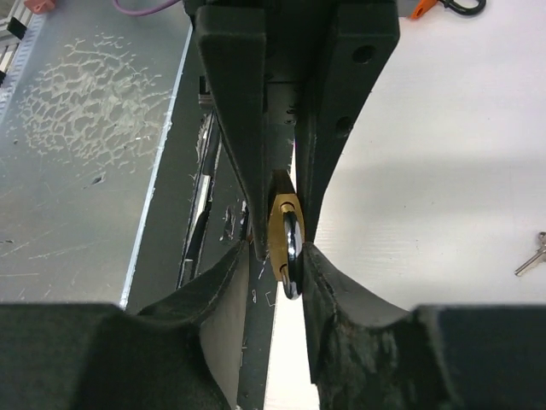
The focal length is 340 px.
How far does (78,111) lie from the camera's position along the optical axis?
48.5cm

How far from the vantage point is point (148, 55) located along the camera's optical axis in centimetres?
47.6

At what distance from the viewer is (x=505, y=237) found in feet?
0.855

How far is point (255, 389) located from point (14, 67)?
678 millimetres

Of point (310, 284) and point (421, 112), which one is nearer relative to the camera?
point (310, 284)

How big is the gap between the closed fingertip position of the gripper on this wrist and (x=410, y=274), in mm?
171

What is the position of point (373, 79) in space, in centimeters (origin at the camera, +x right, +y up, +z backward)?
(3.5, 4.7, -12.0)

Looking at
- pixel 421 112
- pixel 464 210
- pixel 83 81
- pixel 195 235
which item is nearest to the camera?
pixel 464 210

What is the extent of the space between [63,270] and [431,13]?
0.504m

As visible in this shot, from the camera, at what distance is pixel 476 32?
325 mm

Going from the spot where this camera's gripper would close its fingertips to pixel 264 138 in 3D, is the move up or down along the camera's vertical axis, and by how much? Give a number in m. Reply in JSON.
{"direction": "up", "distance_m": 0.047}

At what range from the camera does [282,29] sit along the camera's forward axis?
115 millimetres

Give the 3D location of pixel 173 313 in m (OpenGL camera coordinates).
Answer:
(-0.022, -0.022, -0.071)

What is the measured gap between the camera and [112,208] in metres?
0.401

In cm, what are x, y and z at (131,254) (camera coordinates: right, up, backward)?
(-16.0, -5.0, -37.0)

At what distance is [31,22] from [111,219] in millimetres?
505

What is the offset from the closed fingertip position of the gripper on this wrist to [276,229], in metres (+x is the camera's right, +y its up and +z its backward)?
(0.001, 0.009, -0.008)

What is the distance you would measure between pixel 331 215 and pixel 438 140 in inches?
4.67

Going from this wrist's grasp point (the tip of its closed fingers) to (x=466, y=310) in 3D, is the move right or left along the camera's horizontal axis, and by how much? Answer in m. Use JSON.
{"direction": "right", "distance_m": 0.020}

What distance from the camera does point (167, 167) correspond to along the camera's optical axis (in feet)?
1.284

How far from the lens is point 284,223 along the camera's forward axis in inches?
5.83

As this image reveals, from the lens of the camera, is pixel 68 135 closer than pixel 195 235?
No

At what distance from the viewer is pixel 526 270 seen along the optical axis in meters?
0.249

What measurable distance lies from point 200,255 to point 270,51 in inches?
9.97

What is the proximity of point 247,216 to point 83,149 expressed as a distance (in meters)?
0.275

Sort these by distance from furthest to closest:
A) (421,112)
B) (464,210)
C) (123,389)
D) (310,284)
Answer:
(421,112) > (464,210) > (310,284) > (123,389)

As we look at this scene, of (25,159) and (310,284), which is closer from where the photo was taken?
(310,284)
